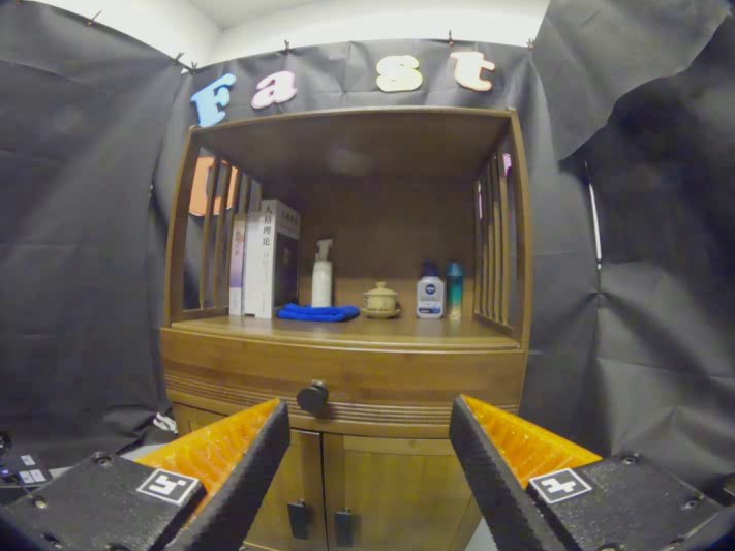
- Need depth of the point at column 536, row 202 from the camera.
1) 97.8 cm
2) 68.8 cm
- 1
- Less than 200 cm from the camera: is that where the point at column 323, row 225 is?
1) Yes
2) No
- 1
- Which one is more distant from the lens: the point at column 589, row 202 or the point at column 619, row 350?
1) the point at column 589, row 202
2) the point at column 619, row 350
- 1
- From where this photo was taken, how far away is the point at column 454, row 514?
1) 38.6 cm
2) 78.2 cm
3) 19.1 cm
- 1
